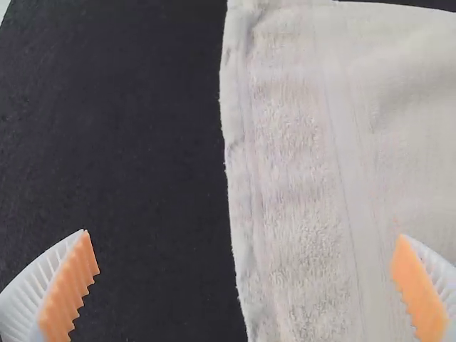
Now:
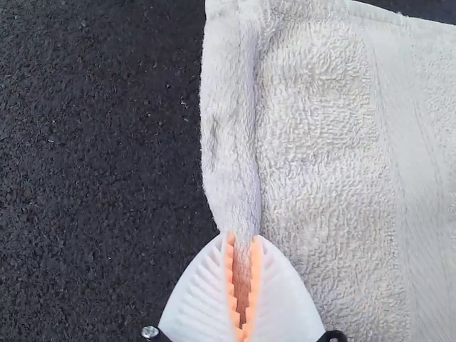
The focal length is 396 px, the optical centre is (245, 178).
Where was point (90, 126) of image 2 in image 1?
[172, 57]
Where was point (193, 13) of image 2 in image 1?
[220, 9]
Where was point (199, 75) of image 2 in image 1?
[222, 36]
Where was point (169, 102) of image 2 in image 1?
[208, 47]
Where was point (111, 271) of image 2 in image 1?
[178, 111]
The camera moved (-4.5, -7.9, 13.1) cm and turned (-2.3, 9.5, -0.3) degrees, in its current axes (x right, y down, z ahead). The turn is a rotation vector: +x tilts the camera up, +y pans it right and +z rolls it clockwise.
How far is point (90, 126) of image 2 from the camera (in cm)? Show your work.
Same point in image 1: (172, 57)
Lens distortion: too large to triangulate
Depth by eye ≈ 11.5 cm
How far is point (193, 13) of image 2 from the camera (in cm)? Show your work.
Same point in image 1: (220, 9)
Lens distortion: too large to triangulate
Depth by eye ≈ 13.4 cm
